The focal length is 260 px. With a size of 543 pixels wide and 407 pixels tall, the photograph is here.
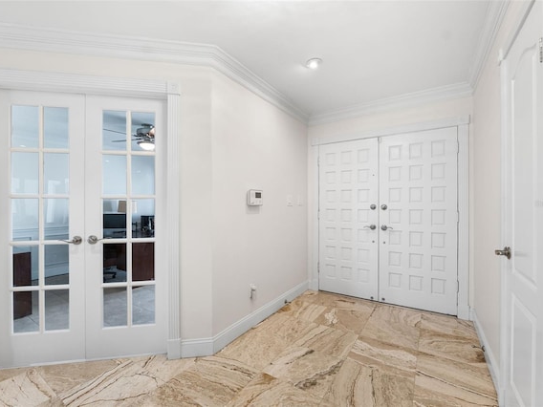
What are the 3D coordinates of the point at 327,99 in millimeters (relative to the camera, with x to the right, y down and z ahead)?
(701, -1310, 3299)

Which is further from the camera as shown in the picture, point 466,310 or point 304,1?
point 466,310

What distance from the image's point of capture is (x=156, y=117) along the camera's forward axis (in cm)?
222

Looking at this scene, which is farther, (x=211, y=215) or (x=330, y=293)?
(x=330, y=293)

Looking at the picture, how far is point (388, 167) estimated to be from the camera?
332cm

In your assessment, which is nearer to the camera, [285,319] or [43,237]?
[43,237]

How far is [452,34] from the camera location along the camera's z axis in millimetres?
2077

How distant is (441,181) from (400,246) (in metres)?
0.89

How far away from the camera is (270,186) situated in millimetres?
3032

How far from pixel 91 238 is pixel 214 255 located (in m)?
1.01

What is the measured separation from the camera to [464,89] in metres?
2.90

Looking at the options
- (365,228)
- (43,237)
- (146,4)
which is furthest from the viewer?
(365,228)

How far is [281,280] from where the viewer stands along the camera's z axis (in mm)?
3228

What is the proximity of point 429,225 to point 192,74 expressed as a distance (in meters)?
3.01

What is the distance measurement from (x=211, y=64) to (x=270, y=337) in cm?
257

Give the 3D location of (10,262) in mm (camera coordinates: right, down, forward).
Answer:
(-2056, 465, 1968)

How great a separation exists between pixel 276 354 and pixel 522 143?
7.25ft

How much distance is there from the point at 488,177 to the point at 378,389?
1839 mm

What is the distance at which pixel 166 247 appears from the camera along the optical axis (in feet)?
7.04

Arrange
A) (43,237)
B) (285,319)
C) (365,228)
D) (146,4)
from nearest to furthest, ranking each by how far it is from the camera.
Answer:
(146,4) → (43,237) → (285,319) → (365,228)

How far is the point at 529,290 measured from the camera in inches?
49.9

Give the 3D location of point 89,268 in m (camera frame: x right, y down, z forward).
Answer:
(-1.50, 0.54, 2.08)

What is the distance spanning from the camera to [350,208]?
3.56m
